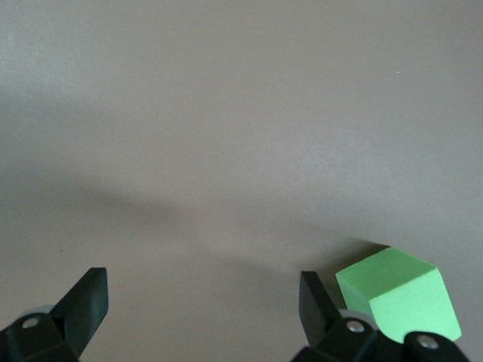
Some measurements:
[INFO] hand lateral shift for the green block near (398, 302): right: 14.0 centimetres
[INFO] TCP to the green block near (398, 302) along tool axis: 7.4 centimetres
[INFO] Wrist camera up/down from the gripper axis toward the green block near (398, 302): down
